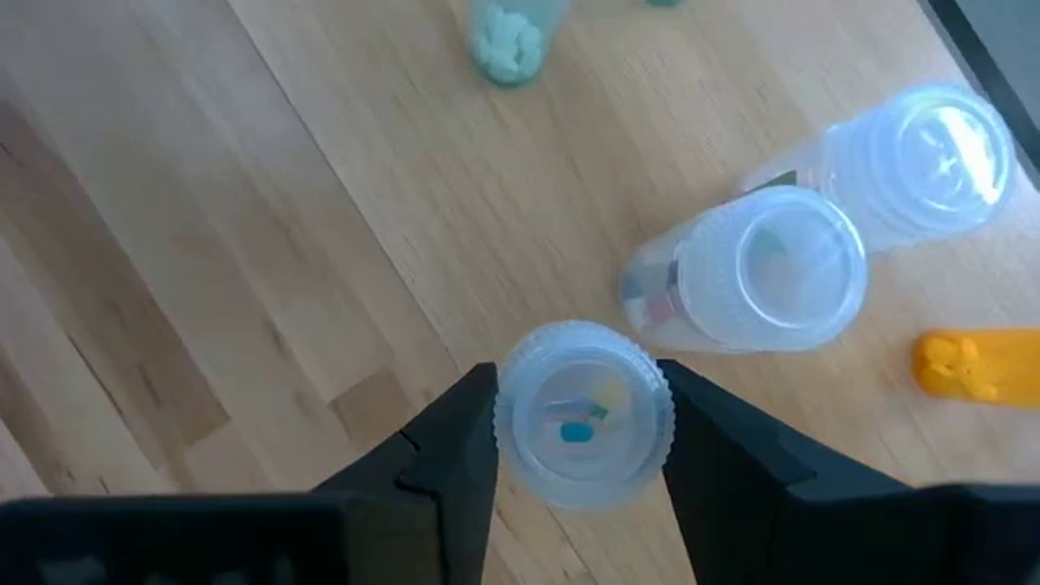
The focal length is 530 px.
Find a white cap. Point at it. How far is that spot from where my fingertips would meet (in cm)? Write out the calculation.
Where the fingertips would meet: at (581, 383), depth ~ 10.9 cm
White cap: at (582, 405), depth ~ 8.7 cm
Forward = object depth - fingertip depth = 8.7 - 10.9 = -2.2 cm
Right of the fingertips ~ -0.2 cm
Down from the fingertips ~ 0.0 cm
Straight-line distance = sqrt(forward**2 + right**2 + down**2) = sqrt((-2.2)**2 + (-0.2)**2 + 0.0**2) = 2.2 cm
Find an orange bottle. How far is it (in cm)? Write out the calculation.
Pixel: (972, 364)
Edges: (976, 330), (976, 400)
Size in pixels = 400 - 330 = 70 px
Actual size ~ 2.1 cm
Distance from the camera = focal length * actual size / size in pixels = 530 * 2.1 / 70 = 15.9 cm
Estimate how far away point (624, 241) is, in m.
0.158
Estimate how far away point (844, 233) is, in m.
0.101
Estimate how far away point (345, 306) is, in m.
0.285
